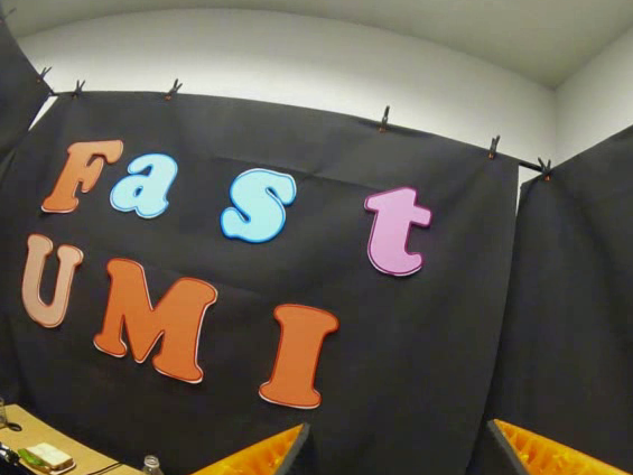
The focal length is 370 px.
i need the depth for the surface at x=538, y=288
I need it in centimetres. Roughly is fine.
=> It's roughly 77 centimetres from the lens.
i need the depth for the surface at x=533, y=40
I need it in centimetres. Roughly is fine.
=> It's roughly 166 centimetres from the lens.
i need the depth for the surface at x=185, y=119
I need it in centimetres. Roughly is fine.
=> It's roughly 112 centimetres from the lens.
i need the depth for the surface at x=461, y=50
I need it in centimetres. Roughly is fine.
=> It's roughly 207 centimetres from the lens.
